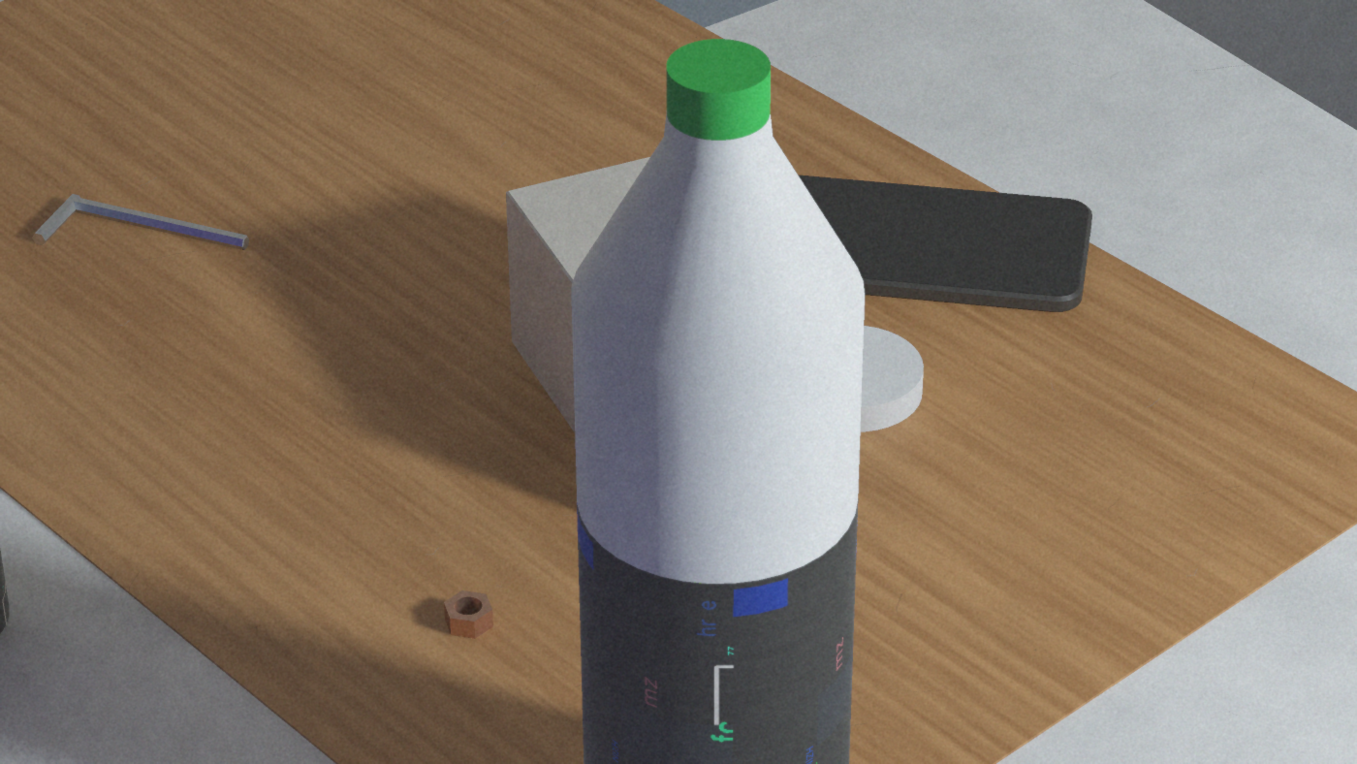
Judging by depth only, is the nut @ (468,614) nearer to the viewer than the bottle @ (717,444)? Nope
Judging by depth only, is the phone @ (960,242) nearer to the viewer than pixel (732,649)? Nope
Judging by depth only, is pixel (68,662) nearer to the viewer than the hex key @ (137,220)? Yep
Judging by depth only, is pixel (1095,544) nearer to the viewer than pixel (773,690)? Nope
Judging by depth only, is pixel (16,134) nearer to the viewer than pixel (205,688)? Nope
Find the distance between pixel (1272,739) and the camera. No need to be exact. 1.2 m
